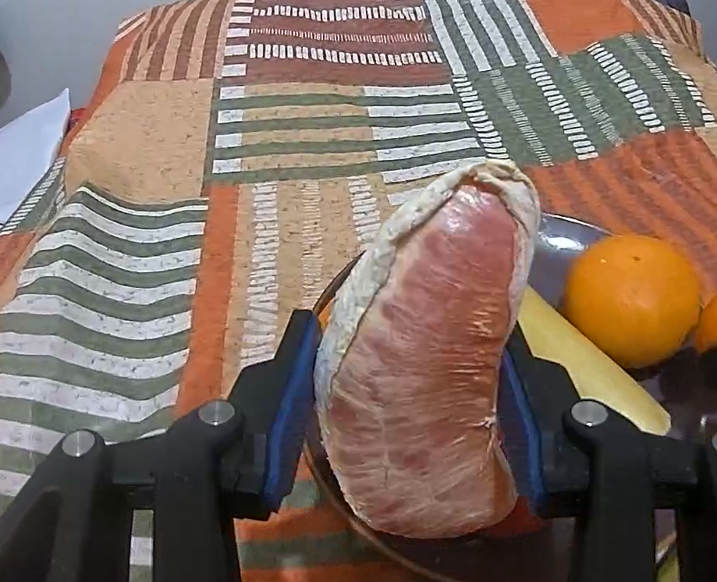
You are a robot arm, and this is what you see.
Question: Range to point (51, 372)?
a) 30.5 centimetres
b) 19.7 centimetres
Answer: b

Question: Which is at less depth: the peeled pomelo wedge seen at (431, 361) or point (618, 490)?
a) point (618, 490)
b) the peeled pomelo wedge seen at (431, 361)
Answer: a

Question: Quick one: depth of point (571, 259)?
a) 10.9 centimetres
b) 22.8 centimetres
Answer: b

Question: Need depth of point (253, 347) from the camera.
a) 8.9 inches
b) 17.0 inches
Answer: a

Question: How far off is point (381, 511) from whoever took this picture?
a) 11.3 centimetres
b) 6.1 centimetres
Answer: a

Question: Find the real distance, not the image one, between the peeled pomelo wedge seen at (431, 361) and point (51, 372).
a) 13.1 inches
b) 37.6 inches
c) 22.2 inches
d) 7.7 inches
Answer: d

